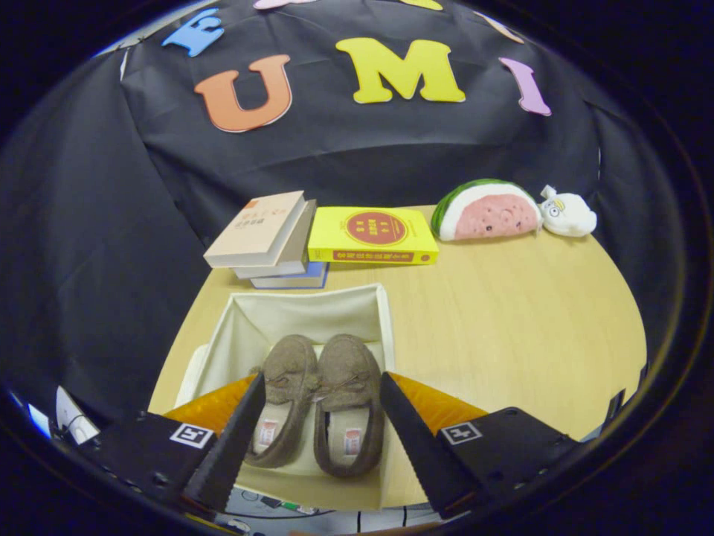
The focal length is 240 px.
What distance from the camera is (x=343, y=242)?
469mm

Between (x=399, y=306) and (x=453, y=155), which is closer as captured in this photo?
(x=399, y=306)

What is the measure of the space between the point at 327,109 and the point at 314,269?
1.884 ft

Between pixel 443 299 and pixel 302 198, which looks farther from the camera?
pixel 302 198

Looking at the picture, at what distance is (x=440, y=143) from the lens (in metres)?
0.641

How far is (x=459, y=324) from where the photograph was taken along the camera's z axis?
1.227 ft

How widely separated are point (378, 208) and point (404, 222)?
8.3 centimetres

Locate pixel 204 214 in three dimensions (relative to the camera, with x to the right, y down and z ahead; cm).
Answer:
(-58.7, -24.8, 77.5)

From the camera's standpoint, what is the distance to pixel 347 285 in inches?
18.68

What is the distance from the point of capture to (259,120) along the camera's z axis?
0.580 meters

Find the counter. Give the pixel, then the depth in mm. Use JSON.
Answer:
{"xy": [515, 320], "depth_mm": 356}

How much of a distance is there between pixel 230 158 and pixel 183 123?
279mm

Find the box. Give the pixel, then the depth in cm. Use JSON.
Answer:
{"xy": [306, 312], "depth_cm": 26.9}

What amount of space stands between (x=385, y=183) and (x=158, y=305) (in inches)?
37.65

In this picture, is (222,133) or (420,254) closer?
(420,254)

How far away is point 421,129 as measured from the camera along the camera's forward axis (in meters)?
0.616

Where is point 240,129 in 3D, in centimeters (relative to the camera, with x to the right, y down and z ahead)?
(-36.2, -53.1, 58.8)

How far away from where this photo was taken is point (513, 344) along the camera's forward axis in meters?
0.319

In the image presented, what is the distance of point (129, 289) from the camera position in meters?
0.533
